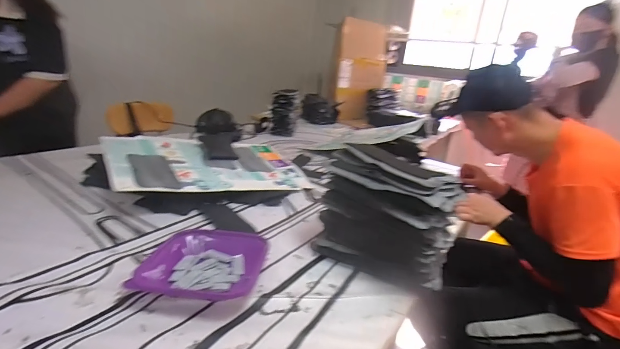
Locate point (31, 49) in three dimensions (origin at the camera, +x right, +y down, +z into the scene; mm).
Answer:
(-1180, -527, 1357)

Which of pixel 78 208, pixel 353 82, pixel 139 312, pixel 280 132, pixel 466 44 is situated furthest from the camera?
pixel 466 44

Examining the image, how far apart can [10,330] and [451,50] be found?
2899mm

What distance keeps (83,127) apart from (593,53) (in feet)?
8.710

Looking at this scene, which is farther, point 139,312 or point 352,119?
point 352,119

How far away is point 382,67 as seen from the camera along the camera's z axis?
2223 mm

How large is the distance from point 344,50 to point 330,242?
161.7 cm

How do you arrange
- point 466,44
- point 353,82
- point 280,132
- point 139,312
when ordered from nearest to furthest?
1. point 139,312
2. point 280,132
3. point 353,82
4. point 466,44

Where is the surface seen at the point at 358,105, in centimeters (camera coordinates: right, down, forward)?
(33.9, -48.3, 218.8)

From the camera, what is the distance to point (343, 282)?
0.564m

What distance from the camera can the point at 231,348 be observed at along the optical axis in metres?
0.422

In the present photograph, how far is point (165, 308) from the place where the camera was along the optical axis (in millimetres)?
485

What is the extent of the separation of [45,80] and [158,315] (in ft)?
4.962

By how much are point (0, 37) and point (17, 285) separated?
123.1cm

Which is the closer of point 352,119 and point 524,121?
point 524,121

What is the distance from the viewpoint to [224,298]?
50.1 centimetres

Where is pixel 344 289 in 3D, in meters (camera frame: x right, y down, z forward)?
(0.061, 0.200, 0.548)

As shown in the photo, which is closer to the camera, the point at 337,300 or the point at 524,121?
the point at 337,300

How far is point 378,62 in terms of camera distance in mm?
2162

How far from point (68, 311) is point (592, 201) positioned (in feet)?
3.146

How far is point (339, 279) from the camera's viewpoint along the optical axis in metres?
0.567

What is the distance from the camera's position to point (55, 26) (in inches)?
56.88

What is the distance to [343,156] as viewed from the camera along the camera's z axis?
23.89 inches
